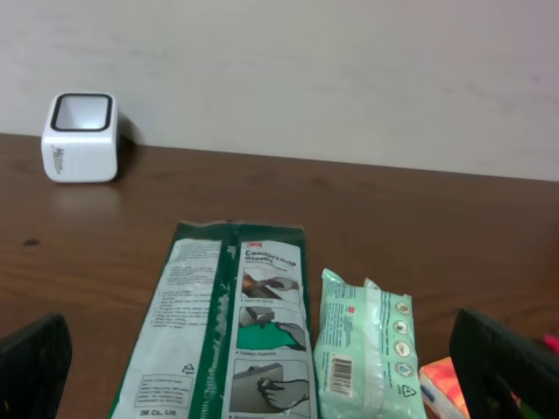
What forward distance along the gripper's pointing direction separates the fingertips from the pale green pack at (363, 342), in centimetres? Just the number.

14.5

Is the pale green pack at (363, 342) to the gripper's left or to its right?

right

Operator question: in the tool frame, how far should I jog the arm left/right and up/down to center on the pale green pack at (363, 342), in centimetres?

8.1 right, 13.9 down

